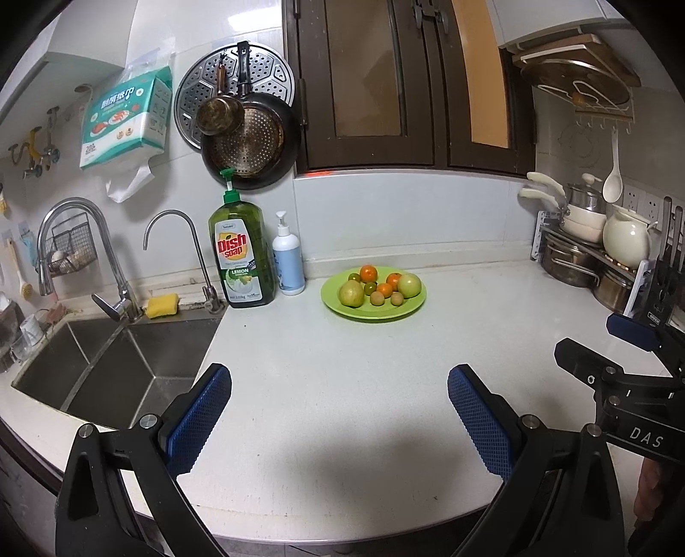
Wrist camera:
Estimate depth: the spot at pixel (442, 231).
(A) 1.09 metres (B) 0.64 metres (C) 1.83 metres (D) 3.08 metres

(B)

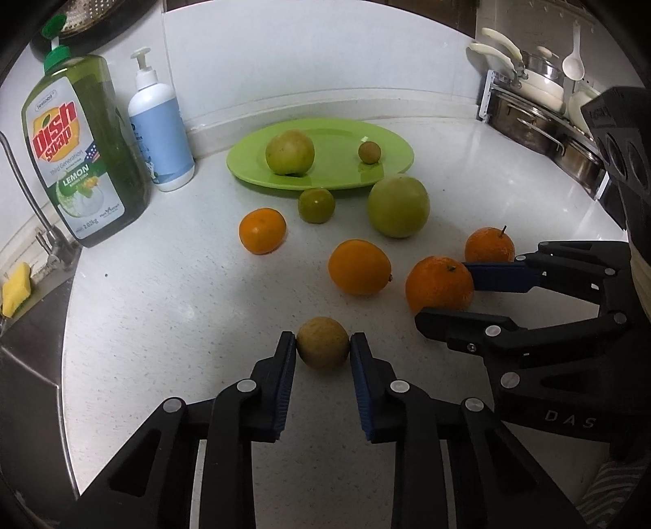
Estimate depth: the spot at pixel (398, 106).
(A) 0.40 metres (B) 0.24 metres (C) 1.05 metres (D) 0.64 metres

(A)

